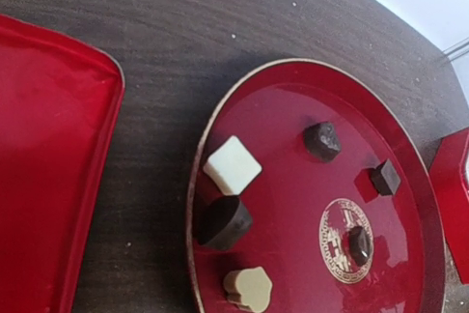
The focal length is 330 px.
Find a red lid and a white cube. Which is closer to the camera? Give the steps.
Red lid: pixel (20, 100), depth ≈ 14.8 cm
White cube: pixel (231, 166), depth ≈ 18.8 cm
Compare the depths: 14.8 < 18.8
Closer: red lid
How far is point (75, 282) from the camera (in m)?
0.132
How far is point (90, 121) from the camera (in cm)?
16.7
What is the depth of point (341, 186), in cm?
26.5
